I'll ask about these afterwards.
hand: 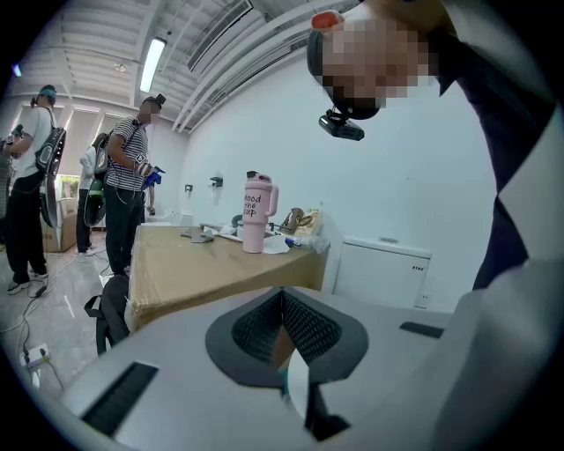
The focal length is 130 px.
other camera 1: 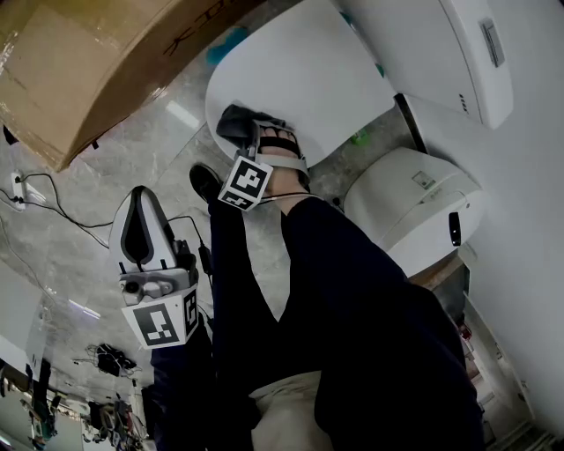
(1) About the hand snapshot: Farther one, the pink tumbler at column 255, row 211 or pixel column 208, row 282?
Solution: the pink tumbler at column 255, row 211
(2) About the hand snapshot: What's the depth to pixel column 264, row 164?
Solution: 108.2 cm
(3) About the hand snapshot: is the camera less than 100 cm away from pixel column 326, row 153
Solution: yes
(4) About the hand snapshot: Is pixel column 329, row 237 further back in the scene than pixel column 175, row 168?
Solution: no
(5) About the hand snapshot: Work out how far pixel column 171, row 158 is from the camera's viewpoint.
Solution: 249.1 cm
